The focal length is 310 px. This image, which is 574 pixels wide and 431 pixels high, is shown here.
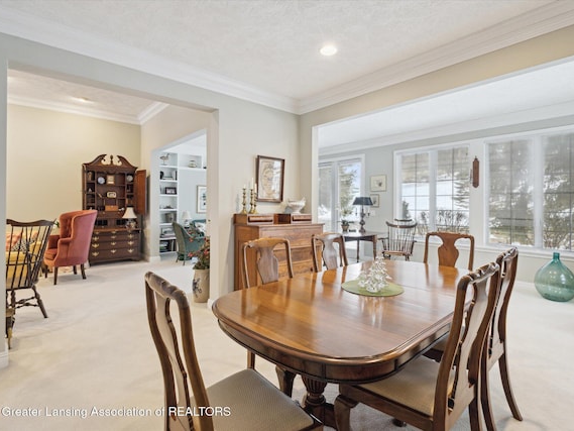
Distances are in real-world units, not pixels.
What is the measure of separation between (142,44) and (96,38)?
1.20 feet

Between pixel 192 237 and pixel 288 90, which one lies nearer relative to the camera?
pixel 288 90

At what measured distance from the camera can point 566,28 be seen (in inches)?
87.8

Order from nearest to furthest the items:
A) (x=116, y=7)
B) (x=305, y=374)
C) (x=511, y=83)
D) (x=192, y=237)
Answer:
(x=305, y=374)
(x=116, y=7)
(x=511, y=83)
(x=192, y=237)

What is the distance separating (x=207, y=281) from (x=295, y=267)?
3.68 ft

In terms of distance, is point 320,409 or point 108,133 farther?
point 108,133

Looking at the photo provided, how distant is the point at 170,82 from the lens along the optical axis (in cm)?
324

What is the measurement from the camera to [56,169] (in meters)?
5.86

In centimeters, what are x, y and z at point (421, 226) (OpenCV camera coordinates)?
(261, 22, 596)

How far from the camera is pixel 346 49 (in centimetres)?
287

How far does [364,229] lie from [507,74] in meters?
4.37

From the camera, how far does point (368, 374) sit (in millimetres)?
1033

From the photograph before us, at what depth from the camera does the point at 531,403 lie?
6.31 ft

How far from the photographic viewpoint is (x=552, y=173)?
176 inches

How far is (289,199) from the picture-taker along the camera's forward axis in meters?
4.37

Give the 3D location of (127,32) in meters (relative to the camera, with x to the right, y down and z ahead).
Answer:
(-1.36, -1.55, 2.66)

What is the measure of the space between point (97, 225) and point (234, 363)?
16.8ft

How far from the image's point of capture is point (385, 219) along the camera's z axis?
21.1 feet

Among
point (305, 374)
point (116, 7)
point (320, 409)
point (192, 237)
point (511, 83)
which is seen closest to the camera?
point (305, 374)

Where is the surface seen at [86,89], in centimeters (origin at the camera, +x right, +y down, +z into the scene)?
(-309, -194, 483)

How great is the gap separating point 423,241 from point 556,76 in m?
3.28

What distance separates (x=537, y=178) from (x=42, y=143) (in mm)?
8330

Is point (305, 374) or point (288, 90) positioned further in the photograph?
point (288, 90)
